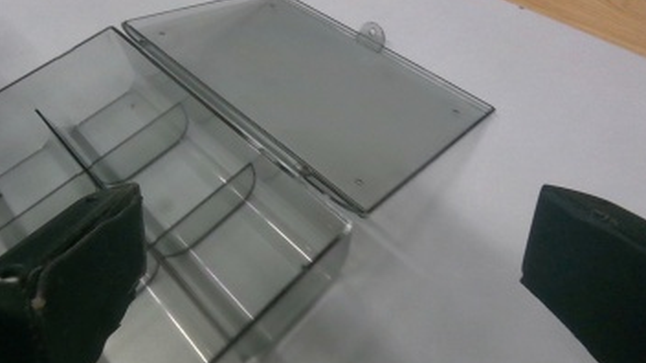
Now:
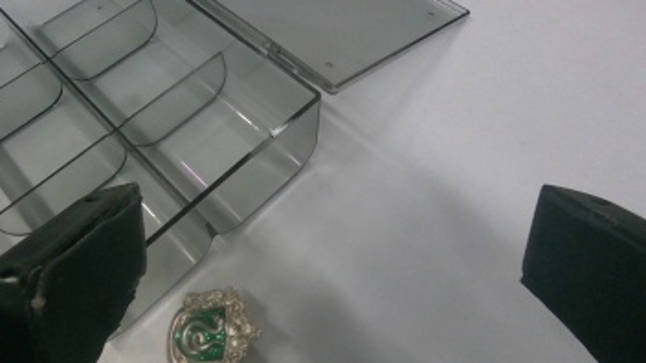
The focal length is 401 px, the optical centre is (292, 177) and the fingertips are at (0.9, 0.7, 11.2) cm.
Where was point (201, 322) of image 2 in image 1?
out of view
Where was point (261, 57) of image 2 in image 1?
[291, 179]
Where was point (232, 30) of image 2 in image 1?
[263, 149]
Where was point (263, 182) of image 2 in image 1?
[297, 302]
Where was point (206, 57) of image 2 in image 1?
[237, 167]
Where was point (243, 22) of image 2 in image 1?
[273, 142]
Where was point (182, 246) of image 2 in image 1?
out of view
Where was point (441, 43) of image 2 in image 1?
[468, 143]
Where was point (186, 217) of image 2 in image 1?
[227, 353]
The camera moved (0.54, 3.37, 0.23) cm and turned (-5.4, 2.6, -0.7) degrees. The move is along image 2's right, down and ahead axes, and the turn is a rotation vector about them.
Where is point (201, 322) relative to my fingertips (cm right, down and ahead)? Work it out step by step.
In image 1: out of view, so can't triangulate
Depth by eye ≈ 14.9 cm
Right of the camera = (x − centre x) × depth / focal length = (201 − 292) × 14.9 / 401 = -3.4 cm
Down from the camera = (y − centre y) × depth / focal length = (322 − 177) × 14.9 / 401 = 5.4 cm
Offset = (right, down, depth) − fingertips = (-3.4, 5.4, 14.9) − (0.9, 0.7, 11.2) = (-4.3, 4.7, 3.7) cm
If I closed now, would that point be between the fingertips? no
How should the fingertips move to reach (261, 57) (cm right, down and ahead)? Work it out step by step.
In image 1: (291, 179)
Lens distortion: small
Without the rotation = (291, 179) rotated by (5.4, -2.6, 0.7) degrees = (273, 141)
Disparity in y = 141 − 57 = 84 px
Pixels from centre = 141 − 177 = -36 px
Depth = (focal length × move down − pixels from centre × move ahead) / disparity = (401 × 3.37 − (-36) × 0.23) / 84 = (1351.37 − (-8.28)) / 84 = 1359.65 / 84 = 16.2 cm
Right of the camera = (x − centre x) × depth / focal length = (261 − 292) × 16.2 / 401 = -1.3 cm
Down from the camera = (y − centre y) × depth / focal length = (57 − 177) × 16.2 / 401 = -4.8 cm
Offset = (right, down, depth) − fingertips = (-1.3, -4.8, 16.2) − (0.9, 0.7, 11.2) = (-2.2, -5.5, 5.0) cm
If I closed now, would that point be between the fingertips? no
